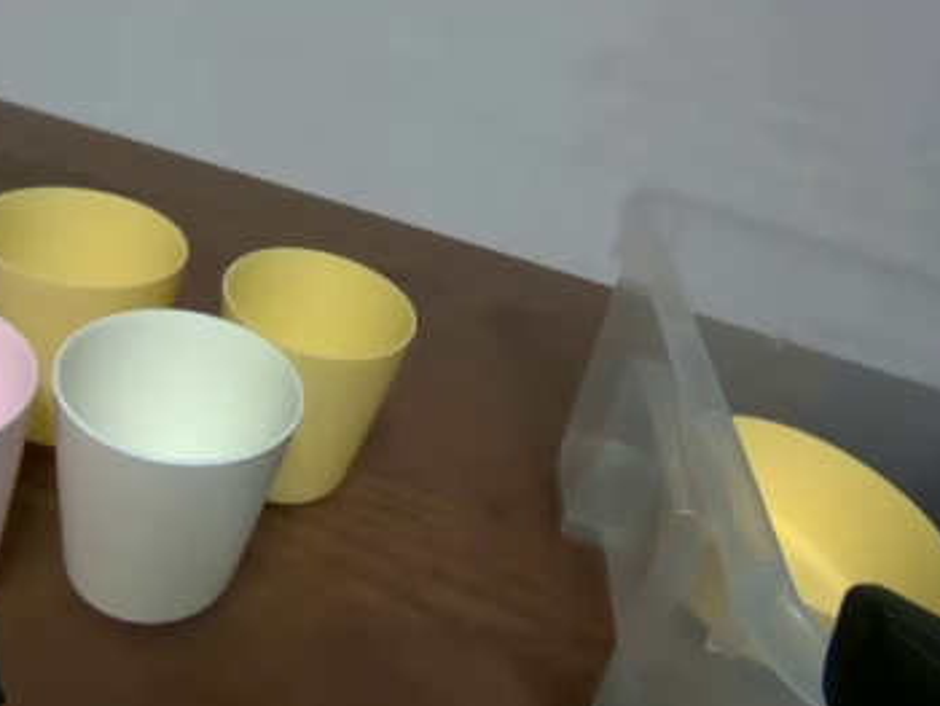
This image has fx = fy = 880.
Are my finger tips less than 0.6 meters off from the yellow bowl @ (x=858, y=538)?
yes
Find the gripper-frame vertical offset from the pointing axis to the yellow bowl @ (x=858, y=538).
0.167 meters down
